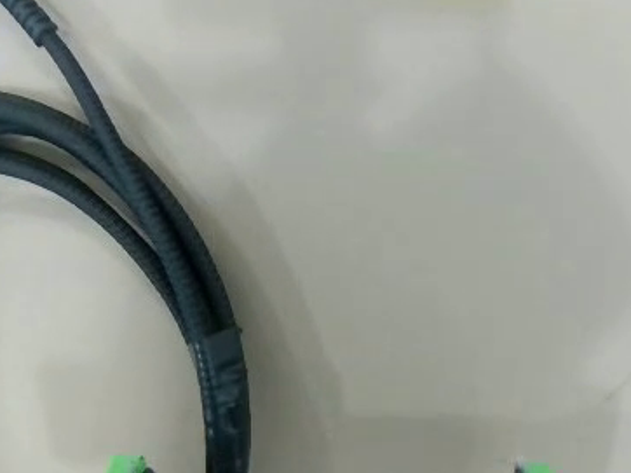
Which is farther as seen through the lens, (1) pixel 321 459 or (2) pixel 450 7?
(1) pixel 321 459

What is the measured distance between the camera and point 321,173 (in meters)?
0.144

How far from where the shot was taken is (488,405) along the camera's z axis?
0.491ft

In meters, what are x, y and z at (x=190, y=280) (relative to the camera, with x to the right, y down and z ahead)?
(-0.028, 0.009, 0.140)

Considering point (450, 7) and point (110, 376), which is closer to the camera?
point (450, 7)

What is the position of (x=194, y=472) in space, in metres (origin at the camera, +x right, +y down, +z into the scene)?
(-0.033, 0.062, 0.160)

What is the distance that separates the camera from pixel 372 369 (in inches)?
5.93

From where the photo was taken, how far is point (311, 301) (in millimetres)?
149

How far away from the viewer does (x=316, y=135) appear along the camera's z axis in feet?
0.466

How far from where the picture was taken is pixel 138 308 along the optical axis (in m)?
0.153

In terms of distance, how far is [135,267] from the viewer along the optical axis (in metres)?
0.151

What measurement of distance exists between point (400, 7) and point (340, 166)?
0.038 m

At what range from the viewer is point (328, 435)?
0.508ft

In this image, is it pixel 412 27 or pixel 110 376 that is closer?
pixel 412 27

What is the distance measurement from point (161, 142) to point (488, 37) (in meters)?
0.078

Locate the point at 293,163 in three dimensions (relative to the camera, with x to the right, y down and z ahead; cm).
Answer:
(-0.5, -1.7, 14.4)

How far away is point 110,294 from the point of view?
0.502ft

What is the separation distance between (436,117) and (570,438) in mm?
89

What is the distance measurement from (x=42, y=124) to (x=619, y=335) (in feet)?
0.484

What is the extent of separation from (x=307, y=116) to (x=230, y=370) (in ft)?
0.196

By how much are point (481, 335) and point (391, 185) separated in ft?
0.138
